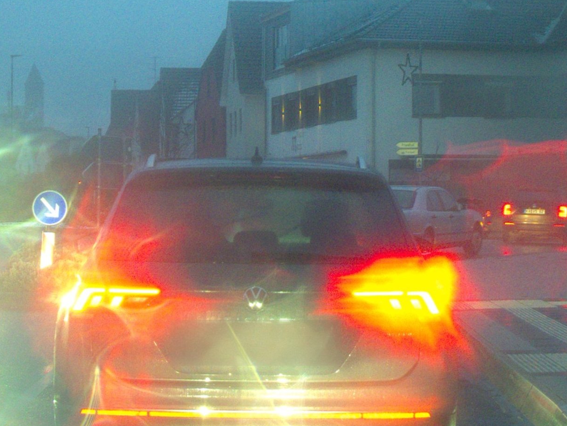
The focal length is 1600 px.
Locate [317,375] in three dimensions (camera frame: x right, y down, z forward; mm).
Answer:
(135, 655, 6487)

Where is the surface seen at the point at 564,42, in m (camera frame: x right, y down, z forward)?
(11.06, -6.67, 63.32)

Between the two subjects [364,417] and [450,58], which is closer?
[364,417]

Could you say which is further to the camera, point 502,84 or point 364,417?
point 502,84

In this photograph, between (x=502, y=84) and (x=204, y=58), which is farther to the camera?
(x=502, y=84)

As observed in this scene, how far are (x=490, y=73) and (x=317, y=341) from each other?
58.7 meters

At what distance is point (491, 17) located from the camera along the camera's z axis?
65.9 meters

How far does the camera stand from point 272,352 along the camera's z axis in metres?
6.48

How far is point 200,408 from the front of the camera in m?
6.45

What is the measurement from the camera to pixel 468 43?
6338cm

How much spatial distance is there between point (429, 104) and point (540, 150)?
4.95m

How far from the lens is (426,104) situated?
63908 millimetres

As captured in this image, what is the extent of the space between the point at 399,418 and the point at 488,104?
2294 inches

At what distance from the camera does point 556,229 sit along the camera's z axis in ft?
130

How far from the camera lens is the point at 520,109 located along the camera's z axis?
214 feet

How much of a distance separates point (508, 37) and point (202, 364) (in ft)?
193

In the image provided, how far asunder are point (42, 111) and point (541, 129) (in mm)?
47492

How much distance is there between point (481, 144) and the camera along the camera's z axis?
64.1 meters

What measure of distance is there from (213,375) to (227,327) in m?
0.20

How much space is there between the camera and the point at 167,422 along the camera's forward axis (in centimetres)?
643

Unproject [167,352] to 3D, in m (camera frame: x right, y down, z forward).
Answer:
(-0.47, 0.57, 6.49)
